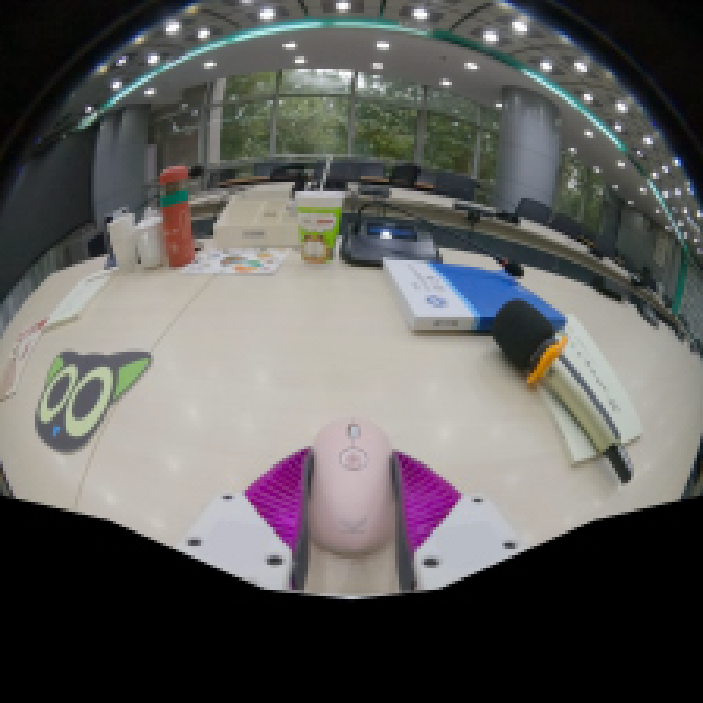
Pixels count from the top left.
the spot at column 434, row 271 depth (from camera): 0.45m
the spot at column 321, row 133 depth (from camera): 3.64m
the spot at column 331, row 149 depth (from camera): 3.86m
